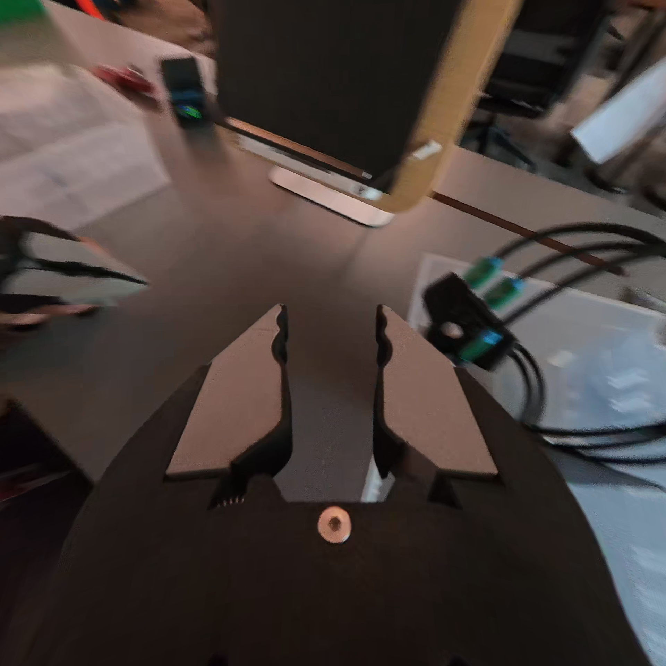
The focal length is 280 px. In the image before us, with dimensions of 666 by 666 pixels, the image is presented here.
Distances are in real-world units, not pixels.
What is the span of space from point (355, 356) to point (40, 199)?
0.469 metres

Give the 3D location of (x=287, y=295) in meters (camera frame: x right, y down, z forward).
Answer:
(-0.061, -0.051, 0.376)

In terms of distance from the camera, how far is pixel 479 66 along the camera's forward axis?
0.263m

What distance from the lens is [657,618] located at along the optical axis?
18.4 cm

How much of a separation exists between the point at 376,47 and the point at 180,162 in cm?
39.6

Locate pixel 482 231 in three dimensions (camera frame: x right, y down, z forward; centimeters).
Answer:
(23.6, -16.0, 44.1)

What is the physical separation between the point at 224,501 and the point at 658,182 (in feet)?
9.276

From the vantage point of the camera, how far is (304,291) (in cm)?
37.9

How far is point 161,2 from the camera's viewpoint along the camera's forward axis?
316.8 centimetres

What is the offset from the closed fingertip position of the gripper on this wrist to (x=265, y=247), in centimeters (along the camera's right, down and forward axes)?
(-10.1, -11.4, 26.4)

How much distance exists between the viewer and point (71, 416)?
29.6 centimetres

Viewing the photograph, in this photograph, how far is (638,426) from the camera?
213 millimetres

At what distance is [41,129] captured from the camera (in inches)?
18.52

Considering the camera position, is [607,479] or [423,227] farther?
[423,227]

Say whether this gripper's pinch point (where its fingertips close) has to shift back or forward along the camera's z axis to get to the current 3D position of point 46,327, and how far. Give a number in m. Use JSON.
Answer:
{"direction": "forward", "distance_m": 0.193}

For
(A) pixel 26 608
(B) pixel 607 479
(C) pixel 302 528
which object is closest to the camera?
(C) pixel 302 528

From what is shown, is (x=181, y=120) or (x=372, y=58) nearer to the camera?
(x=372, y=58)

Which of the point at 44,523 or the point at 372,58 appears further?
the point at 44,523

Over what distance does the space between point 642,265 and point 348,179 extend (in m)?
0.452

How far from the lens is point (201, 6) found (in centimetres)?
200.2

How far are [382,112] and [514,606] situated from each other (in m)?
0.386

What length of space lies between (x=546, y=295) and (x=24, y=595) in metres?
0.568

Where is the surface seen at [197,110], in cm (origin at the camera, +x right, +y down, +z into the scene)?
(-26.5, -43.4, 54.6)

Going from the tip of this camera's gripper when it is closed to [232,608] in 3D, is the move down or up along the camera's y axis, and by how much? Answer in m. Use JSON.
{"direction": "down", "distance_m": 0.054}

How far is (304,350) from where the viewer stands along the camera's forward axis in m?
0.337

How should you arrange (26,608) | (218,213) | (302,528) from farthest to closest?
(218,213), (26,608), (302,528)

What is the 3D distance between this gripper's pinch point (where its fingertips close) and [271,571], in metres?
0.121
